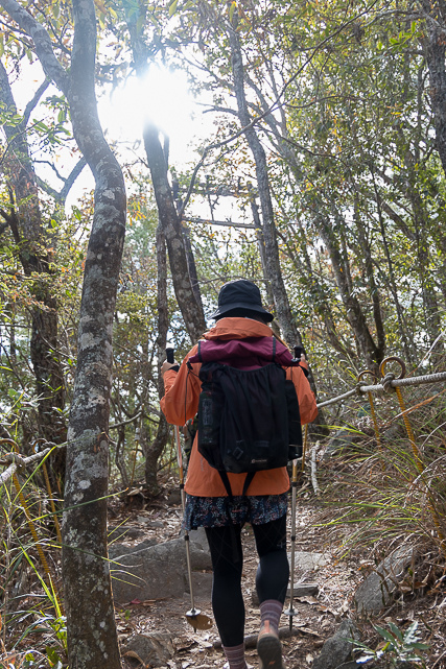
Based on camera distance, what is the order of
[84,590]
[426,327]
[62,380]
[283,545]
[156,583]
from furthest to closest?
1. [426,327]
2. [62,380]
3. [156,583]
4. [283,545]
5. [84,590]

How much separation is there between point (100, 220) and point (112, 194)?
0.17m

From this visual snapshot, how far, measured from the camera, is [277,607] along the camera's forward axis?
2821mm

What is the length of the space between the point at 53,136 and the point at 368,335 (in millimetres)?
5487

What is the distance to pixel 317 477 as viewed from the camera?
6.60m

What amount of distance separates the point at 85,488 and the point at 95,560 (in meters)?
0.32

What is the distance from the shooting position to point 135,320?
355 inches

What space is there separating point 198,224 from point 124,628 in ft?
31.3

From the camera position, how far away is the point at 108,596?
8.25 ft

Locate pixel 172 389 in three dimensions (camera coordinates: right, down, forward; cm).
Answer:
(-26, 30, 301)

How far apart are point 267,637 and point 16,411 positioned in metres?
2.97

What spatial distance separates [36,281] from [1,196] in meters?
0.93

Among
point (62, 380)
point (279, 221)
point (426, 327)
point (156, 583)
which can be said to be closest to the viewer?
point (156, 583)

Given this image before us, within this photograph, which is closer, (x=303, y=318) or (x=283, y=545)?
(x=283, y=545)

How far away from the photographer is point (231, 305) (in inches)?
126

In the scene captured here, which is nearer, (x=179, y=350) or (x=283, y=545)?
(x=283, y=545)

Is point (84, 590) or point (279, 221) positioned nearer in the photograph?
point (84, 590)

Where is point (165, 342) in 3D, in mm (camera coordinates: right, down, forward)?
(-925, 143, 9210)

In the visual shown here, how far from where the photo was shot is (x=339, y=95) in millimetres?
8613

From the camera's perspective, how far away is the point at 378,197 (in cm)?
874

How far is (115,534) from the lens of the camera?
252 inches

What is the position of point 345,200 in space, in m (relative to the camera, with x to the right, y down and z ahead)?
(1.91, -2.08, 8.78)

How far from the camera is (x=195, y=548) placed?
504cm
